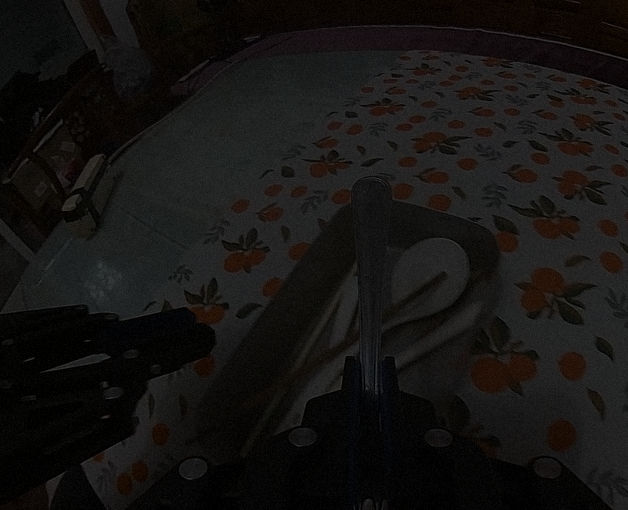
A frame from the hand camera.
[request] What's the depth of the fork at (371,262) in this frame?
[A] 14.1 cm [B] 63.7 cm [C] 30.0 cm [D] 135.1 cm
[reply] [A]
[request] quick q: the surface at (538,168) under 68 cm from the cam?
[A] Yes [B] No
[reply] [A]
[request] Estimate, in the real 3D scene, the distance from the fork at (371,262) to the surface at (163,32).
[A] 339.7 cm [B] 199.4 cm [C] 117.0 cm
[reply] [B]
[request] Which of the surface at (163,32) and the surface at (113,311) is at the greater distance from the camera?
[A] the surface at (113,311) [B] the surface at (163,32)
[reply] [B]
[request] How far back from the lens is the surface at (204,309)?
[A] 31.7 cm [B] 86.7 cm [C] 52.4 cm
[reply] [A]
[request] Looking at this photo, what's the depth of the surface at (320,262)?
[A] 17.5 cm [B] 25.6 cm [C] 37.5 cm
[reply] [B]
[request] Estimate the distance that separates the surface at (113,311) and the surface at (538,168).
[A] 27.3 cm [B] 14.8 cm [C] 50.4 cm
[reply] [C]
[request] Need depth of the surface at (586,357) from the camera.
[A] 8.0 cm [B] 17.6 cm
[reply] [B]
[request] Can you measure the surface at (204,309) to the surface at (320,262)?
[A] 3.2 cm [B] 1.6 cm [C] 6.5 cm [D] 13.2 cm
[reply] [D]
